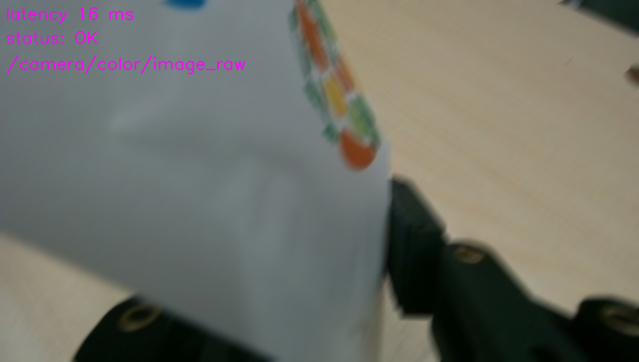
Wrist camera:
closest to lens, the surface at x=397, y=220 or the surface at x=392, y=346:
The surface at x=397, y=220
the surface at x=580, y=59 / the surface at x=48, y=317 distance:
42 cm
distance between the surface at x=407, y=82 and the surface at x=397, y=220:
19 cm
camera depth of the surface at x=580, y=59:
30 cm
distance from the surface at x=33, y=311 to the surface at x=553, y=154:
30 cm
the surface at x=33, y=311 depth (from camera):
13 cm
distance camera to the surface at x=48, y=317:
13 cm
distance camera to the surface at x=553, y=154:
22 cm
